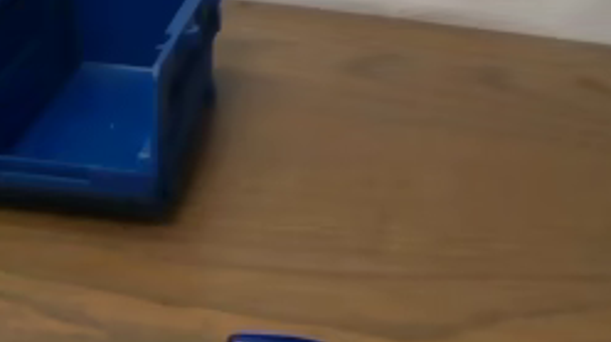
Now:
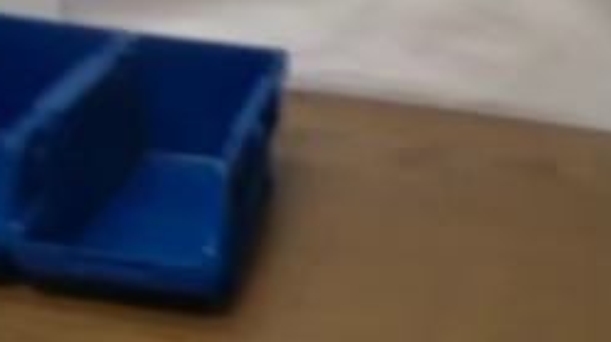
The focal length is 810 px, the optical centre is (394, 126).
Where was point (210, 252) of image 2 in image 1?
[146, 159]
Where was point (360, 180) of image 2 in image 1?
[306, 89]
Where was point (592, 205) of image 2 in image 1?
[541, 111]
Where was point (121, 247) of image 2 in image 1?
[56, 157]
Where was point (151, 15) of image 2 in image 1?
out of view
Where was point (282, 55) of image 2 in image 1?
out of view
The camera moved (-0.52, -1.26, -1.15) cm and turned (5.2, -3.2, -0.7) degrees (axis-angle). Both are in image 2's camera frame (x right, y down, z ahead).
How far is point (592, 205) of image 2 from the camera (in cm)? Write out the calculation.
Match in image 1: (541, 111)
Lens distortion: small
Corrected for the turn = (541, 111) rotated by (-5.2, 3.2, 0.7) degrees = (588, 187)
Shift in y = 187 − 205 = -18 px
Pixels from centre = 187 − 126 = 61 px
Depth = (focal length × move down − pixels from centre × move ahead) / shift = (810 × (-1.26) − 61 × (-1.15)) / (-18) = (-1020.6 − (-70.15)) / (-18) = -950.45 / (-18) = 52.8 cm
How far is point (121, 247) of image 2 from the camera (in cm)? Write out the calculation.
Match in image 1: (56, 157)
Lens distortion: small
Corrected for the turn = (56, 157) rotated by (-5.2, 3.2, 0.7) degrees = (105, 226)
Shift in y = 226 − 247 = -21 px
Pixels from centre = 226 − 126 = 100 px
Depth = (focal length × move down − pixels from centre × move ahead) / shift = (810 × (-1.26) − 100 × (-1.15)) / (-21) = (-1020.6 − (-115)) / (-21) = -905.6 / (-21) = 43.1 cm
